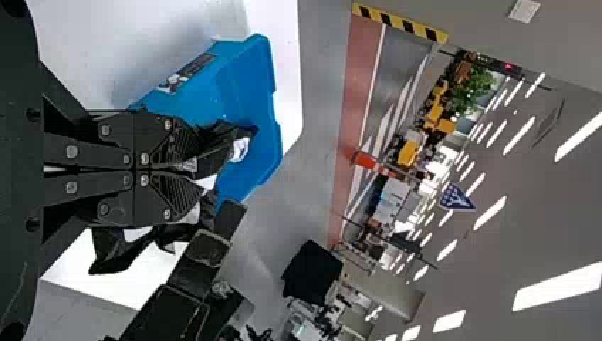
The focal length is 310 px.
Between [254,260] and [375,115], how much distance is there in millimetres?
2982

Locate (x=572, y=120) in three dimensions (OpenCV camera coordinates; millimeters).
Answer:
(4042, -735, 4531)

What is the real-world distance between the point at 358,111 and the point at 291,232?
1.823m

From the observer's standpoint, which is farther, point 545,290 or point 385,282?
point 385,282

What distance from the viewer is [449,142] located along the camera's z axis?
30.577ft

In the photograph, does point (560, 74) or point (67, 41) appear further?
point (560, 74)

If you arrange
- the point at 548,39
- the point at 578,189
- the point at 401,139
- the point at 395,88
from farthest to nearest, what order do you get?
the point at 401,139, the point at 395,88, the point at 578,189, the point at 548,39

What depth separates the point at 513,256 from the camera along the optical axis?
13.033 ft

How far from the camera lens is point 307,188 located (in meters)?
3.765

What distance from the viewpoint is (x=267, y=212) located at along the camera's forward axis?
305.4cm

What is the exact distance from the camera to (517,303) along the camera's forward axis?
10.870ft

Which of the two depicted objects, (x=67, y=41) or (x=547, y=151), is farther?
(x=547, y=151)

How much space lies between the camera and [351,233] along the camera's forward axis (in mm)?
7682

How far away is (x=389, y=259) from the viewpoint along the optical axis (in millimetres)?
7984

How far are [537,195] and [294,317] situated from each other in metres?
4.368

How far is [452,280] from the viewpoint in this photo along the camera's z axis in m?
5.309

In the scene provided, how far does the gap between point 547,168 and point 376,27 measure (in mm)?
3359

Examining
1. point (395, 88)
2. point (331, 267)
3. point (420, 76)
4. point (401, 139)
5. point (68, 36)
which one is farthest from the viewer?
point (401, 139)

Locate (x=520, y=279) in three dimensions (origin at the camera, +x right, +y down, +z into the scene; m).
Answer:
(2.565, 1.289, 3.566)

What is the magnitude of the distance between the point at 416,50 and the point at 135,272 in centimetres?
560.7

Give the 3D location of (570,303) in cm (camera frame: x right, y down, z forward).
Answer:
(239.2, 119.5, 271.5)

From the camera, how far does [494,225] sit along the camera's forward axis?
493.0 centimetres

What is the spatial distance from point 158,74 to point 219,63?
0.274 ft
